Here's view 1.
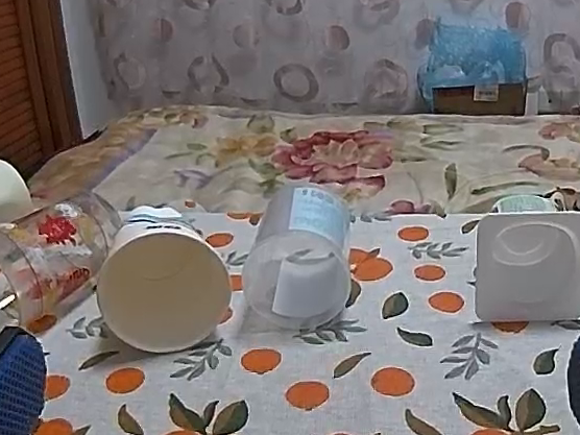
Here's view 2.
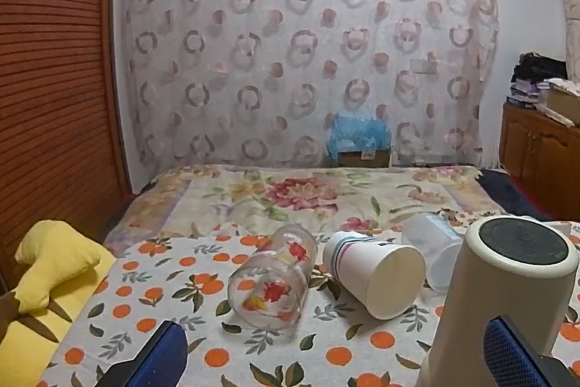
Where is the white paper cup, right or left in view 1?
left
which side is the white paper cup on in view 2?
right
